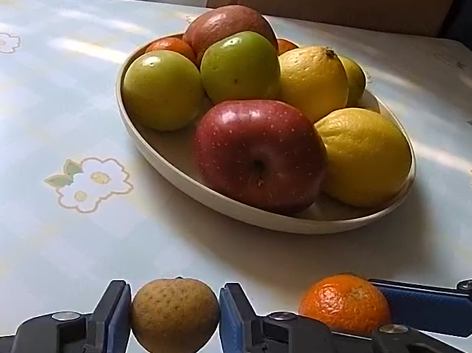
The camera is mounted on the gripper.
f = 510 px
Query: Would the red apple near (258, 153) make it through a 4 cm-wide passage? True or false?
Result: False
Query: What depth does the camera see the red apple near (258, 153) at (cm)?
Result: I'd estimate 23.5 cm.
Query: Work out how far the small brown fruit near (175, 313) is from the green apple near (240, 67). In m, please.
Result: The distance is about 0.165 m.
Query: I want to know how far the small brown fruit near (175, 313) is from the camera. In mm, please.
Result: Somewhere near 137 mm.
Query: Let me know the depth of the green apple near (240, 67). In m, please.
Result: Roughly 0.267 m from the viewpoint.
